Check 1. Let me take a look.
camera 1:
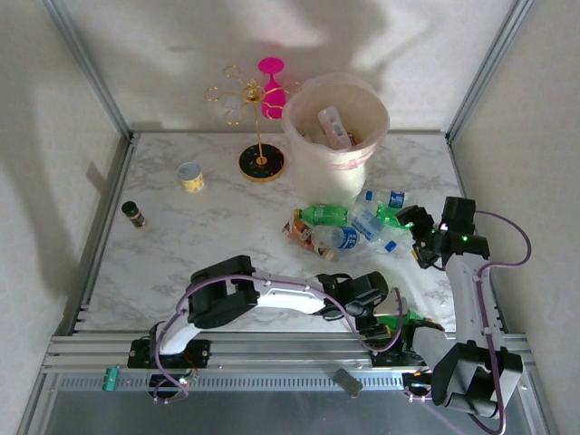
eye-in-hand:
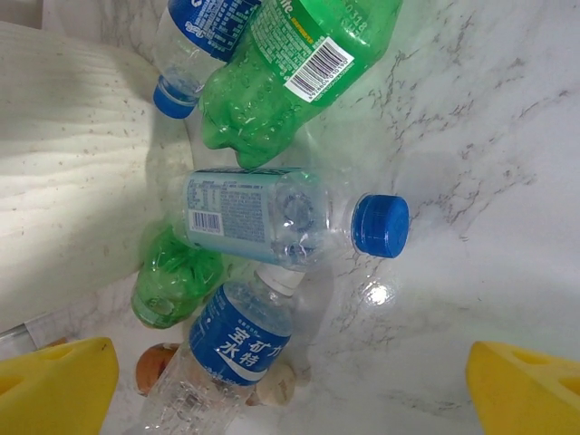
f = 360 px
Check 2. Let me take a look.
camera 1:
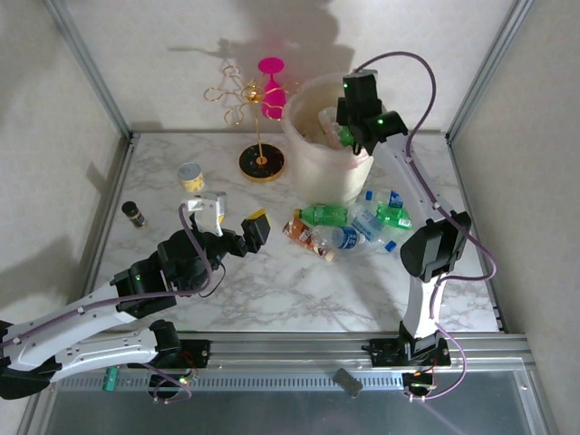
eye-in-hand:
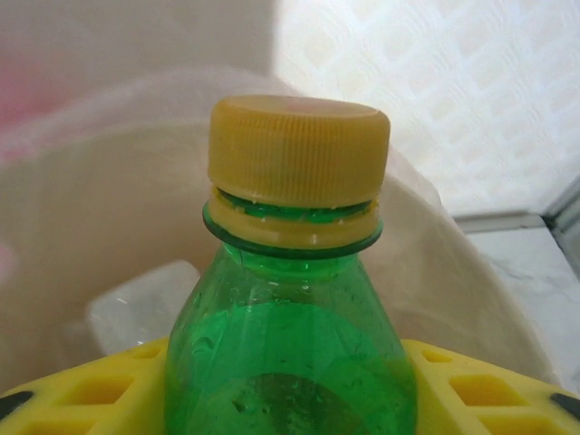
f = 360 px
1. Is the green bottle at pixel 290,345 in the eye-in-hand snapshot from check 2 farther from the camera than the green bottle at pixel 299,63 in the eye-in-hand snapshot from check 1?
no
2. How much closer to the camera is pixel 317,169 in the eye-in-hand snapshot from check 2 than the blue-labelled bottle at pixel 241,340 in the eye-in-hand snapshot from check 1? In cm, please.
16.7 cm
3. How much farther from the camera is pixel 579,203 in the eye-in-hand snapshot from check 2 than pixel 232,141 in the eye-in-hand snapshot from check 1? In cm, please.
26.4 cm
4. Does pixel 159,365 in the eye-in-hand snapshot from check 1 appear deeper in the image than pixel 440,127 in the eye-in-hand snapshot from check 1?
yes
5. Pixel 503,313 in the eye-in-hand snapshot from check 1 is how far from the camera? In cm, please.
around 18.8 cm
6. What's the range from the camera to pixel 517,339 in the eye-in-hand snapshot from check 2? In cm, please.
around 11.9 cm
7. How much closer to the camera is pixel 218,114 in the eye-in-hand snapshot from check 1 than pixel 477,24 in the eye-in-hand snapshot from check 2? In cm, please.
7.0 cm
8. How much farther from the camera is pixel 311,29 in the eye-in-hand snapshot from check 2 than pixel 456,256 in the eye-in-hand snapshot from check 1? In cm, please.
7.1 cm
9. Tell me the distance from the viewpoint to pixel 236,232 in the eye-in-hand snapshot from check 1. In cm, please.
around 21.6 cm
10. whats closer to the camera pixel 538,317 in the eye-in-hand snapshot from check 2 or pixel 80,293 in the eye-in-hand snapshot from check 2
pixel 80,293 in the eye-in-hand snapshot from check 2
